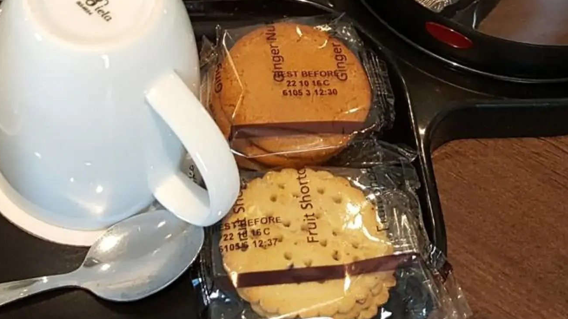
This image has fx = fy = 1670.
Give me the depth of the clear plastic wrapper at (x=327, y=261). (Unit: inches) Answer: 21.0 in, roughly.
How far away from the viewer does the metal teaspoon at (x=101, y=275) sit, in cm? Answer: Its depth is about 54.9 cm.
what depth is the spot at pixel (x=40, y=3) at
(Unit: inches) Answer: 20.2 in from the camera.
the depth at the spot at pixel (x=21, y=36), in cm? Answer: Estimated at 51.1 cm.
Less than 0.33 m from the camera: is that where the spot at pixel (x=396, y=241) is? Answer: no
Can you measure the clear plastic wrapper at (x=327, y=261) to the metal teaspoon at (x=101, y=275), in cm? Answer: About 7.5 cm apart.
